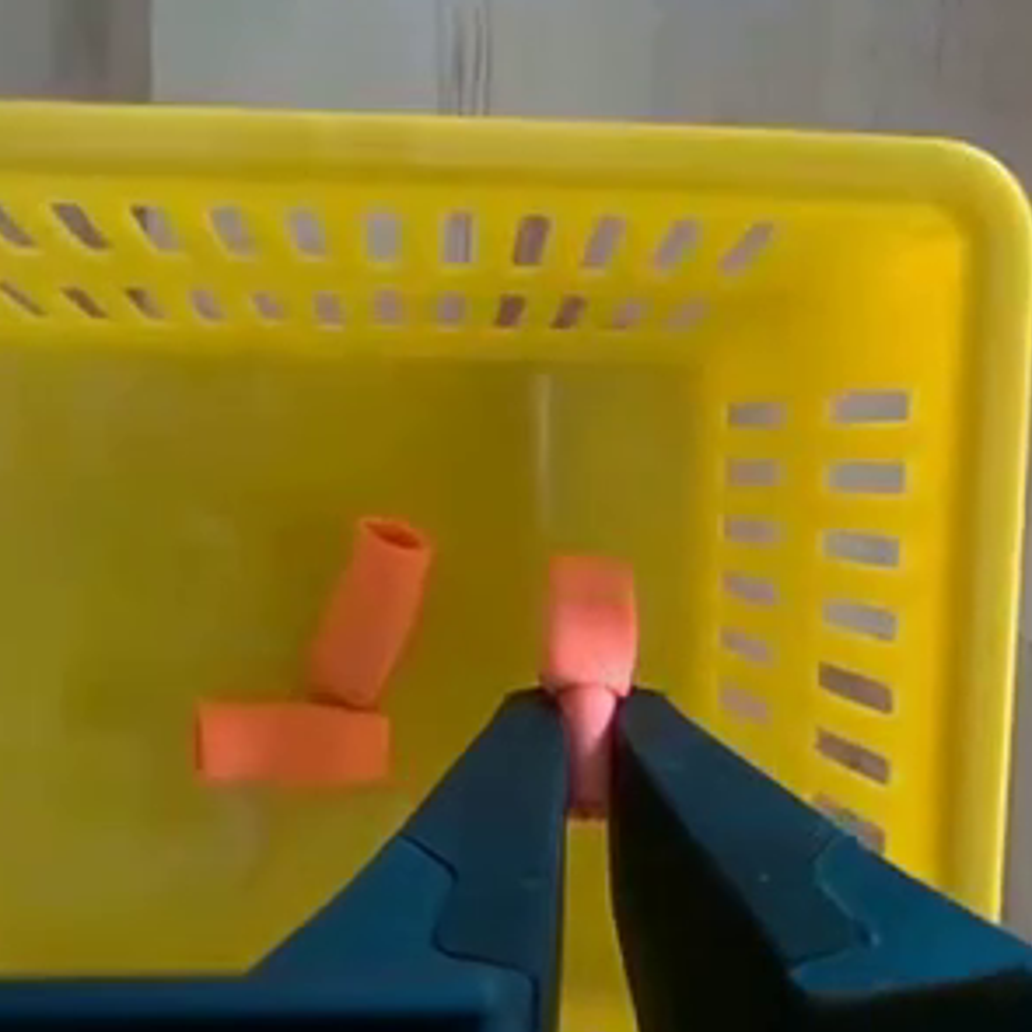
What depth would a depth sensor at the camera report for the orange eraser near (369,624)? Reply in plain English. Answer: It's about 0.143 m away.
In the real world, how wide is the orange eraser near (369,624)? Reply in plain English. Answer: The orange eraser near (369,624): about 0.011 m.
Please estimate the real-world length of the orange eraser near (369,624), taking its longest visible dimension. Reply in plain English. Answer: I make the orange eraser near (369,624) about 0.025 m.
